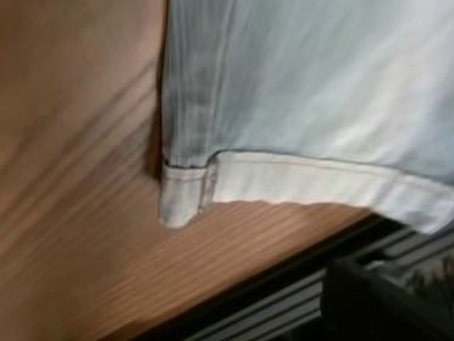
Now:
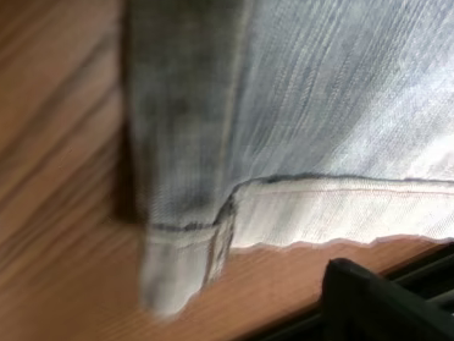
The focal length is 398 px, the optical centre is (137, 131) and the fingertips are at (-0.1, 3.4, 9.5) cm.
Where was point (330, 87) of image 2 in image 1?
[269, 93]
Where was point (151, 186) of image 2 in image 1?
[171, 142]
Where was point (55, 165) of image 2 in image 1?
[115, 133]
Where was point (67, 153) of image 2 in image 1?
[124, 125]
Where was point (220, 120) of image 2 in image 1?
[209, 104]
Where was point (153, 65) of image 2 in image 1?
[175, 75]
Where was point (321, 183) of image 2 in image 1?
[271, 157]
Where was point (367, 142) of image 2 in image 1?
[297, 130]
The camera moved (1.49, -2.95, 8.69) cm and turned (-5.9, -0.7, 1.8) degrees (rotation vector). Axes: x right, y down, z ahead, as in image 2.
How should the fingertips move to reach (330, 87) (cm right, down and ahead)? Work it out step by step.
Match in image 1: (269, 93)
Lens distortion: small
Without the rotation = (269, 93) rotated by (5.9, 0.7, -1.8) degrees = (275, 47)
Shift in x = 275 - 330 = -55 px
Pixels from centre = 275 - 137 = 138 px
Depth = (focal length * move right - pixels from centre * move ahead) / shift = (398 * 1.49 - 138 * 8.69) / (-55) = (593.02 - 1199.22) / (-55) = -606.2 / (-55) = 11.0 cm
Right of the camera = (x - centre x) * depth / focal length = (330 - 137) * 11.0 / 398 = 5.3 cm
Down from the camera = (y - centre y) * depth / focal length = (87 - 131) * 11.0 / 398 = -1.2 cm
Offset = (right, down, depth) - fingertips = (5.3, -1.2, 11.0) - (-0.1, 3.4, 9.5) = (5.4, -4.6, 1.5) cm
Between the fingers? no
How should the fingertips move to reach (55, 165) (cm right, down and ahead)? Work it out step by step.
Match in image 1: (115, 133)
Lens distortion: small
Without the rotation = (115, 133) rotated by (5.9, 0.7, -1.8) degrees = (119, 93)
Shift in y = 93 - 165 = -72 px
Pixels from centre = 93 - 131 = -38 px
Depth = (focal length * move down - pixels from centre * move ahead) / shift = (398 * (-2.95) - (-38) * 8.69) / (-72) = (-1174.1 - (-330.22)) / (-72) = -843.88 / (-72) = 11.7 cm
Right of the camera = (x - centre x) * depth / focal length = (55 - 137) * 11.7 / 398 = -2.4 cm
Down from the camera = (y - centre y) * depth / focal length = (165 - 131) * 11.7 / 398 = 1.0 cm
Offset = (right, down, depth) - fingertips = (-2.4, 1.0, 11.7) - (-0.1, 3.4, 9.5) = (-2.3, -2.4, 2.2) cm
Between the fingers? no
